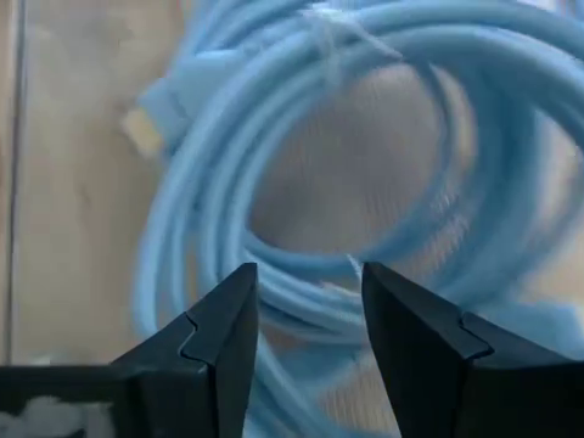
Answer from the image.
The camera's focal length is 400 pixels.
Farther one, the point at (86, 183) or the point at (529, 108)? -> the point at (86, 183)
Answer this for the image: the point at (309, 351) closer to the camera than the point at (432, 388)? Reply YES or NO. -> NO
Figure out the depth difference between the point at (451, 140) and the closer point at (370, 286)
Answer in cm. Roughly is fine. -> 7 centimeters
